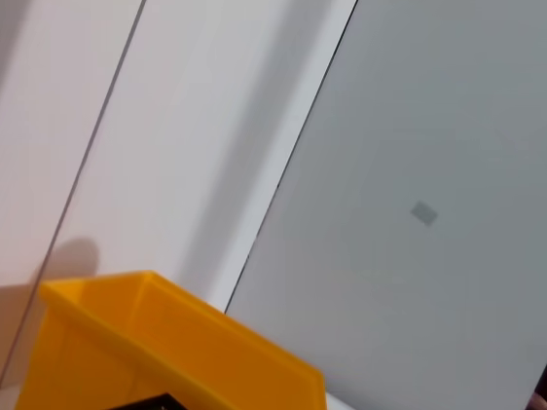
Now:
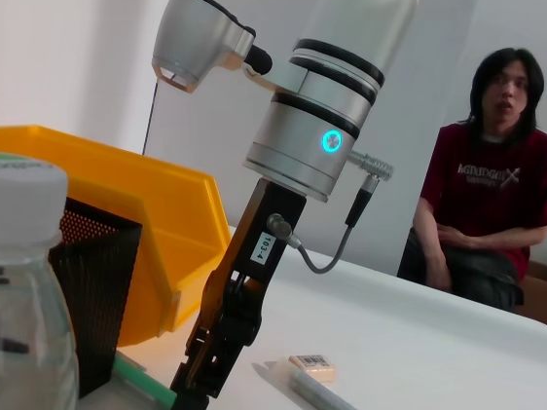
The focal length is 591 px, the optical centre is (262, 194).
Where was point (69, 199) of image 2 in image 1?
[178, 405]
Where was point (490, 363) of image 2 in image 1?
out of view
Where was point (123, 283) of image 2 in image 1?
out of view
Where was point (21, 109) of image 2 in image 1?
[138, 245]
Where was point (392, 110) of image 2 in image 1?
[512, 300]
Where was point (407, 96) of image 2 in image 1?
[531, 289]
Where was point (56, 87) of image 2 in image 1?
[175, 223]
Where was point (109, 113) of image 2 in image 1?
[216, 246]
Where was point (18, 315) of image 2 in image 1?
out of view
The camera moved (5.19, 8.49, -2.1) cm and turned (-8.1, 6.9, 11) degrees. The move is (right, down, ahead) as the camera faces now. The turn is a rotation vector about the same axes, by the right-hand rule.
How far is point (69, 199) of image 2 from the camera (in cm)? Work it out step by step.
Same point in image 1: (178, 405)
Lens distortion: small
Without the rotation = (178, 405) rotated by (8.1, -6.9, -11) degrees = (143, 337)
Disparity in y = 337 - 199 = 138 px
Pixels from centre = 337 - 194 = 143 px
Depth = (focal length * move down - pixels from centre * move ahead) / disparity = (591 * 8.49 - 143 * (-2.1)) / 138 = (5017.59 - (-300.3)) / 138 = 5317.89 / 138 = 38.5 cm
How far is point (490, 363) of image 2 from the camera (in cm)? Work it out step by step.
Same point in image 1: out of view, so can't triangulate
Depth: about 58.2 cm
